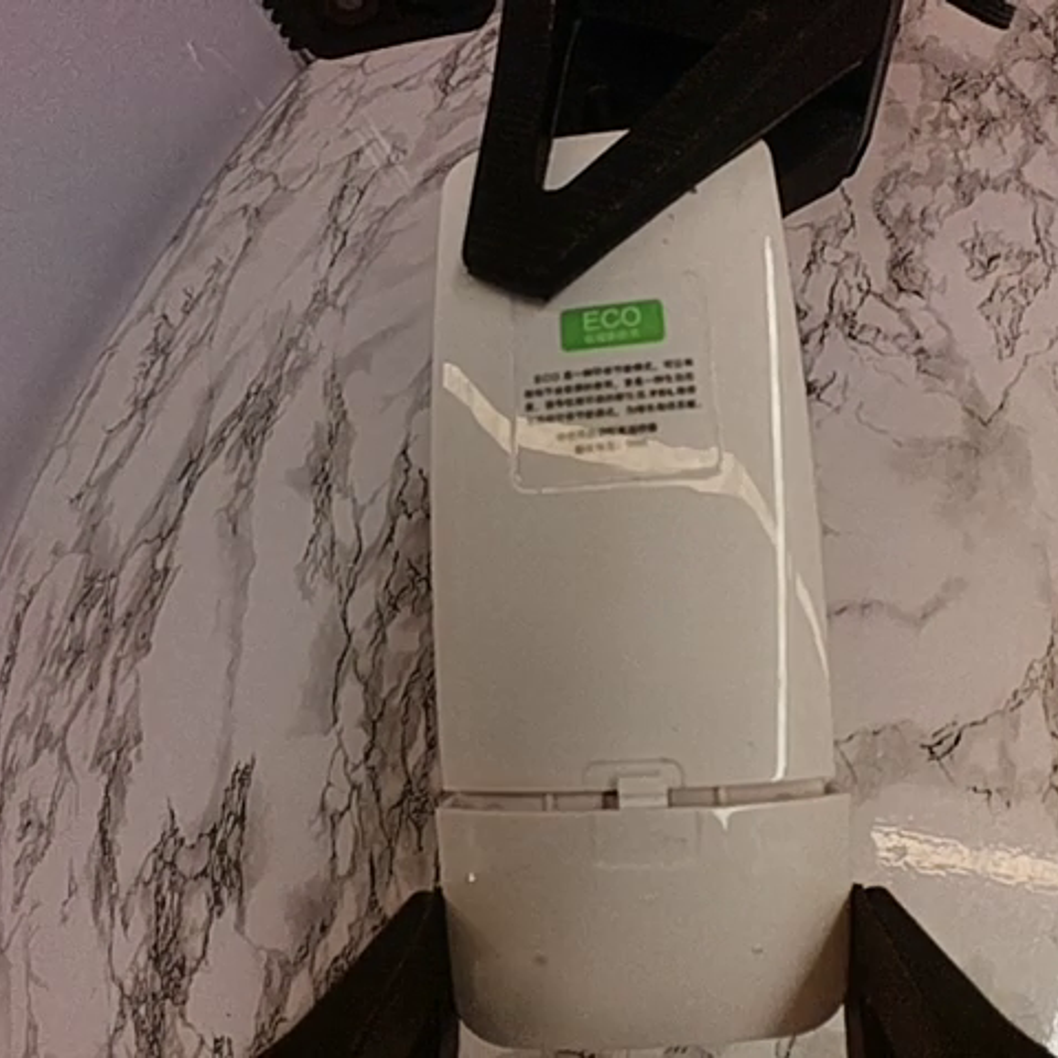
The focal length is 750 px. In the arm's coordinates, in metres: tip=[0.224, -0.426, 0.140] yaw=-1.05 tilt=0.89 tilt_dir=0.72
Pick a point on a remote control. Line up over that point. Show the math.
Remote control: pixel (629, 618)
Going straight down, the gripper lands at: (649, 931)
Gap right in the image ~ 0.003 m
Gap up in the image ~ 0.040 m
Image right, in the arm's axes = (cos(yaw), sin(yaw)) = (cos(-1.05), sin(-1.05)) = (0.498, -0.867)
Image up, in the arm's axes = (-sin(yaw), cos(yaw)) = (0.867, 0.498)
Move = gap right * image right + gap up * image up = 0.003 * (0.498, -0.867) + 0.040 * (0.867, 0.498) = (0.036, 0.017) m
Target = tip + move = (0.224, -0.426) + (0.036, 0.017) = (0.260, -0.409) m
Distance to move = sqrt(0.036**2 + 0.017**2) = 0.040 m
Lined up before the move (within 0.02 m)? 0.040 >= 0.02, so no
